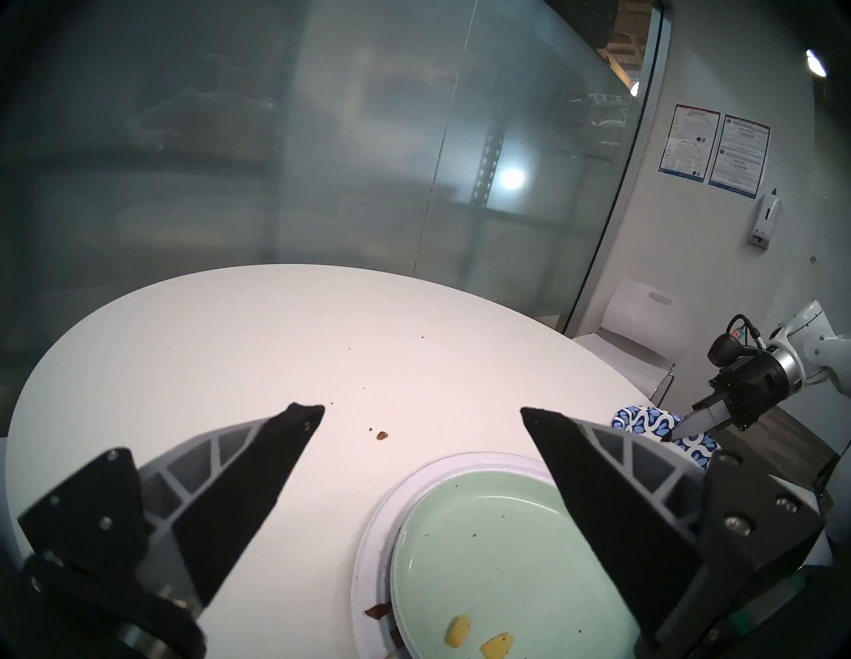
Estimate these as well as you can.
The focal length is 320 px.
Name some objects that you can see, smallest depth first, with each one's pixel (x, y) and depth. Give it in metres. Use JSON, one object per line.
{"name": "yellow food piece", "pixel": [456, 636], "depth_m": 0.160}
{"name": "brown crumb", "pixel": [377, 611], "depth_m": 0.167}
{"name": "white plate", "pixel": [371, 586], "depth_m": 0.180}
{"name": "light green plate", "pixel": [504, 551], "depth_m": 0.224}
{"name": "blue patterned cloth", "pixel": [654, 423], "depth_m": 0.374}
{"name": "white paper notice", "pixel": [689, 143], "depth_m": 1.441}
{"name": "white chair", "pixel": [644, 329], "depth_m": 1.739}

